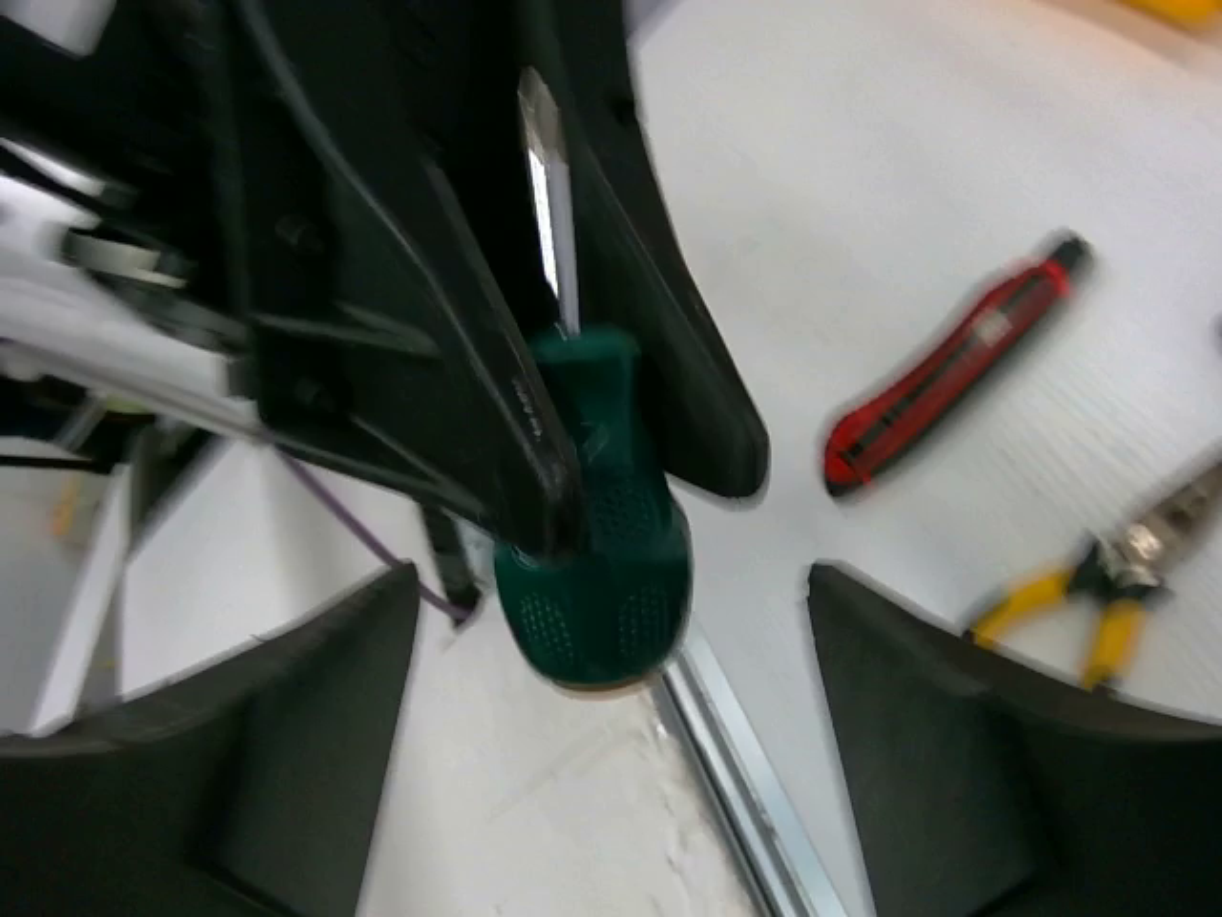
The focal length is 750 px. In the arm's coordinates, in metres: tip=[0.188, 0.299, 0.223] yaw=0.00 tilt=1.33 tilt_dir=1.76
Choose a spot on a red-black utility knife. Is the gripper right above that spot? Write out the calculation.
Red-black utility knife: at (875, 434)
Going straight down, the gripper lands at: (610, 581)
Error right in the image: about -0.004 m
Error up in the image: about 0.122 m
Image right, in the arm's axes = (cos(yaw), sin(yaw)) = (cos(0.00), sin(0.00)) = (1.000, 0.000)
Image up, in the arm's axes = (-sin(yaw), cos(yaw)) = (0.000, 1.000)
Move = error right * image right + error up * image up = -0.004 * (1.000, 0.000) + 0.122 * (0.000, 1.000) = (-0.004, 0.122) m
Target = tip + move = (0.188, 0.299) + (-0.004, 0.122) = (0.184, 0.421) m
Length of the move = sqrt((-0.004)^2 + 0.122^2) = 0.122 m
Lined up (within 0.02 m)? 0.122 >= 0.02, so no
